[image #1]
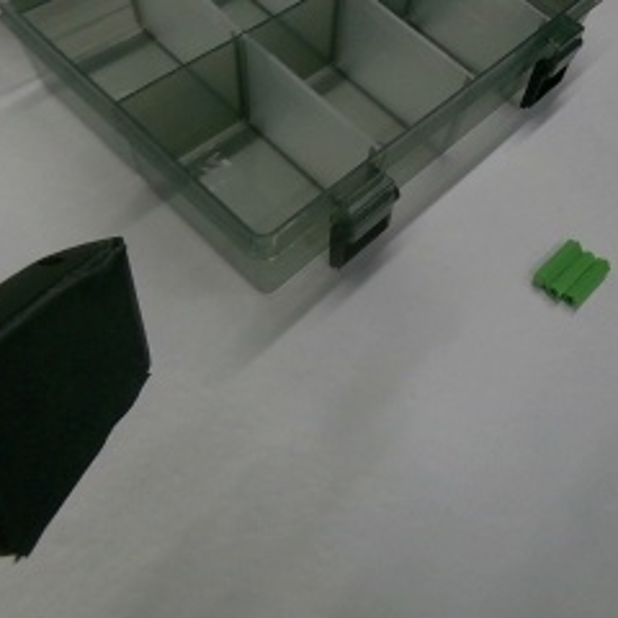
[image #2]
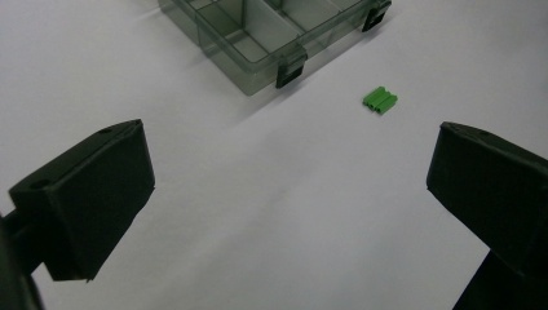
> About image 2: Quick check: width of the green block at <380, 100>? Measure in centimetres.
It's about 2.1 centimetres across.
